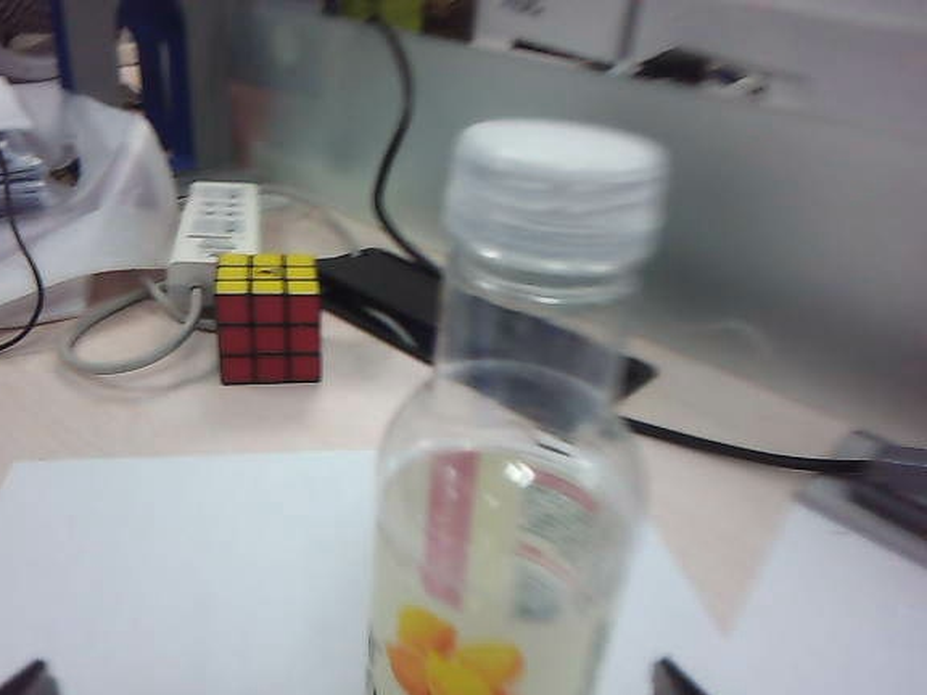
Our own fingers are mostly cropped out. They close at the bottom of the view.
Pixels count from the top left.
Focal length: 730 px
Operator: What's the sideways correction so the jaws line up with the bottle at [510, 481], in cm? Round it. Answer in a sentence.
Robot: The side-to-side move that centers the gripper on the bottle at [510, 481] is 3 cm right.
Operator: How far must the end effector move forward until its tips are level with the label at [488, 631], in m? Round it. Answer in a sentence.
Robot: Looking down the gripper's axis, the fingertips are behind the label at [488, 631] by 0.04 m.
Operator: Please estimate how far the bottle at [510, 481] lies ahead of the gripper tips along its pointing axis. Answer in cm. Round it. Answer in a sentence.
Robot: Ignoring sideways offset, the bottle at [510, 481] is ahead of the fingertips along the tool axis by 6 cm.
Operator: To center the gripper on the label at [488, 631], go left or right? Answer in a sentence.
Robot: For alignment with the label at [488, 631], the direction of travel is right.
